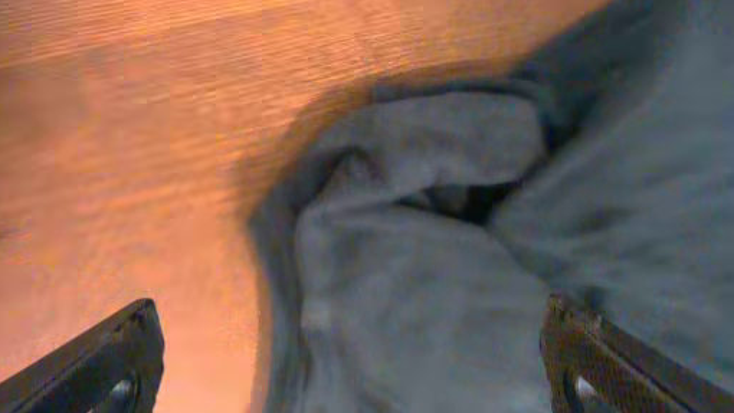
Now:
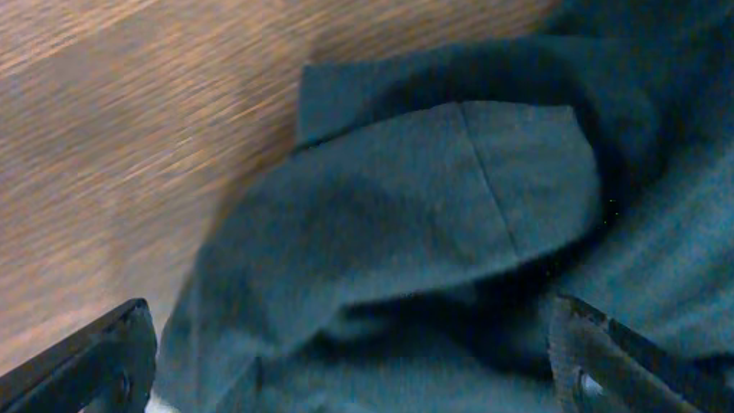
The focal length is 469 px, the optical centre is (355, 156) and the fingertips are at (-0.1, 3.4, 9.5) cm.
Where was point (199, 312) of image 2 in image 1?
[285, 185]
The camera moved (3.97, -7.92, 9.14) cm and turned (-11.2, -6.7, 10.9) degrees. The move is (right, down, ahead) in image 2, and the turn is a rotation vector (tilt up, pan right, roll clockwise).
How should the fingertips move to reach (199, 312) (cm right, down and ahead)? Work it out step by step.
Same point in image 1: (285, 185)
Lens distortion: small
Without the rotation = (285, 185) rotated by (11.2, 6.7, -10.9) degrees = (338, 101)
Shift in y = 101 - 312 = -211 px
Pixels from centre = 101 - 156 = -55 px
Depth = (focal length * move down - pixels from centre * move ahead) / shift = (469 * (-7.92) - (-55) * 9.14) / (-211) = (-3714.48 - (-502.7)) / (-211) = -3211.78 / (-211) = 15.2 cm
Right of the camera = (x - centre x) * depth / focal length = (199 - 355) * 15.2 / 469 = -5.1 cm
Down from the camera = (y - centre y) * depth / focal length = (312 - 156) * 15.2 / 469 = 5.1 cm
Offset = (right, down, depth) - fingertips = (-5.1, 5.1, 15.2) - (-0.1, 3.4, 9.5) = (-5.0, 1.7, 5.7) cm
Between the fingers? no
